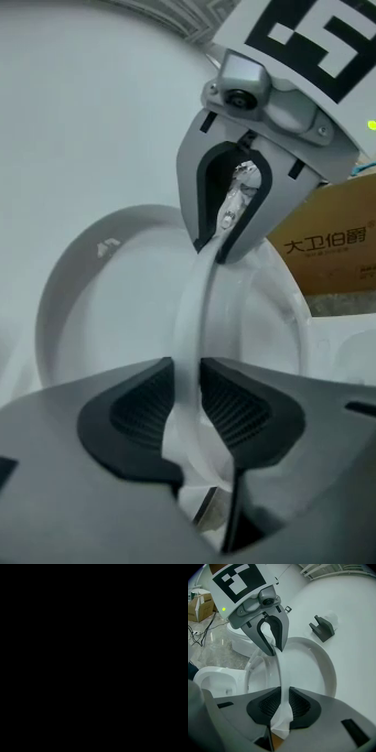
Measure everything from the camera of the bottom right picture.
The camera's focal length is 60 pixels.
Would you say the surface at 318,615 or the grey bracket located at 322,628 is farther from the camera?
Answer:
surface at 318,615
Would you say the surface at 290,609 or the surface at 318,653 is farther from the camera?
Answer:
surface at 290,609
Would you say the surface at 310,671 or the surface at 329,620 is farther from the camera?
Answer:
surface at 329,620
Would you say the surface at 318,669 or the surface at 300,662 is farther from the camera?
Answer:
surface at 300,662
